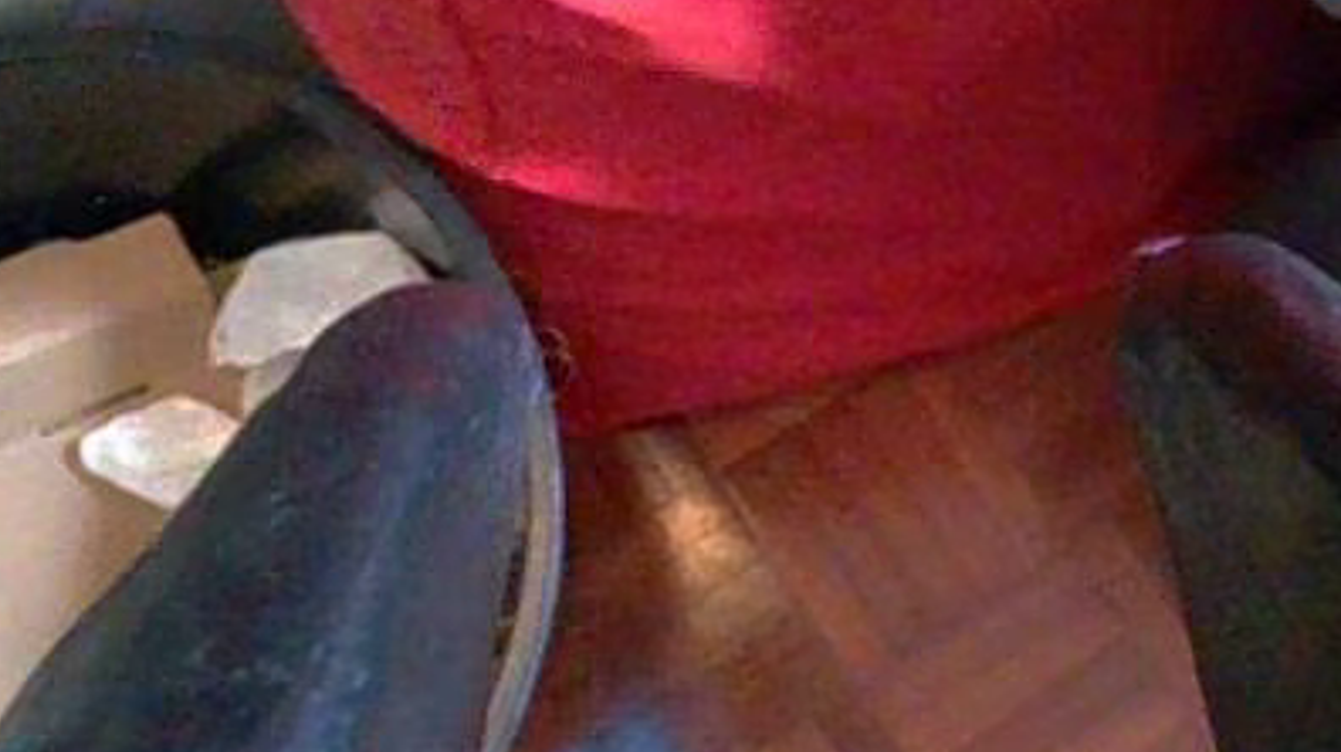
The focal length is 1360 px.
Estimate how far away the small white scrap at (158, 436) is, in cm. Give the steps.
Actual size ≈ 3.8 cm
Edges: (130, 490), (179, 398)
Size in pixels = √((179 - 130)² + (490 - 398)²) = 104 px
Distance = focal length × actual size / size in pixels = 1360 × 3.8 / 104 = 49.7 cm
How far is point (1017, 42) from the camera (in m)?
0.40
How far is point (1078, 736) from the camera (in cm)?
67.0
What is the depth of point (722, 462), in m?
0.69
